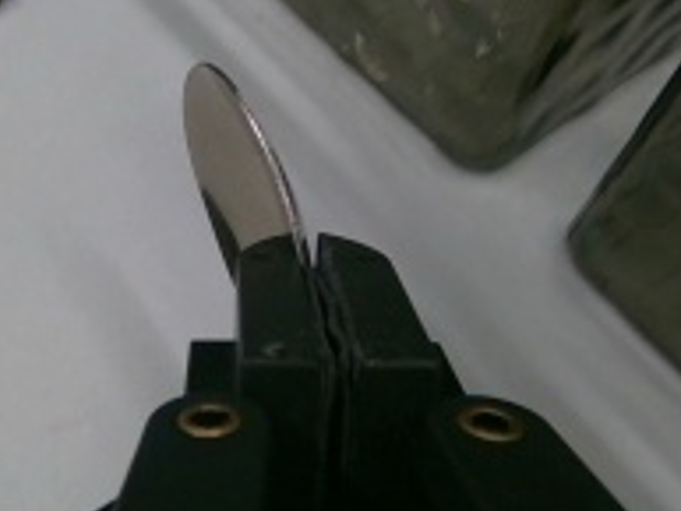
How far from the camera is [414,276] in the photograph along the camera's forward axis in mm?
165

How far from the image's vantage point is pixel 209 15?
0.649ft

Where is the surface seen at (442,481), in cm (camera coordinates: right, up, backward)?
(0.8, -1.9, -6.8)

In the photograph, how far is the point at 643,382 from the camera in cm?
15.9

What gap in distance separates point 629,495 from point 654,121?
6.7 cm

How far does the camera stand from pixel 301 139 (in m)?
0.180

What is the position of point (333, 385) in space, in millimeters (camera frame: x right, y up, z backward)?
(-1, -14, -81)

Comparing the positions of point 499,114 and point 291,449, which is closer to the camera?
point 291,449

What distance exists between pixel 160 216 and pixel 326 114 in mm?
47

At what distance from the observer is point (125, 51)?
0.190 m

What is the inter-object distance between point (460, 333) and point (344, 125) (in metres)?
0.057

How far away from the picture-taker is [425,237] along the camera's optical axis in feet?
0.557

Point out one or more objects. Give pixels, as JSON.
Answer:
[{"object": "shiny metal utensil", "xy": [231, 170]}]

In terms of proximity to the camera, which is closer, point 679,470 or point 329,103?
point 679,470

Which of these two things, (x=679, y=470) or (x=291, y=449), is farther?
(x=679, y=470)

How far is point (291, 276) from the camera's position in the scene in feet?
0.301

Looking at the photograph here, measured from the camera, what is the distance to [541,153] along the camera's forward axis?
0.603 ft

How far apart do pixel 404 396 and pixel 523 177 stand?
0.114 metres
